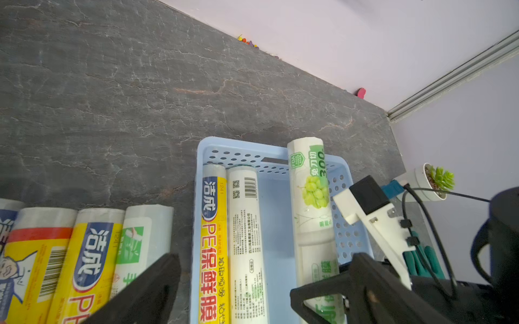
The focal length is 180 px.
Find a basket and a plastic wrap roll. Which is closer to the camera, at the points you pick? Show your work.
Basket: pixel (226, 152), depth ≈ 23.5 cm
Plastic wrap roll: pixel (249, 307), depth ≈ 20.5 cm
Depths: 20.5 < 23.5
Answer: plastic wrap roll
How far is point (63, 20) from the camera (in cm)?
26.8
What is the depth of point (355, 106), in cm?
59.8
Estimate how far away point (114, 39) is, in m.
0.295
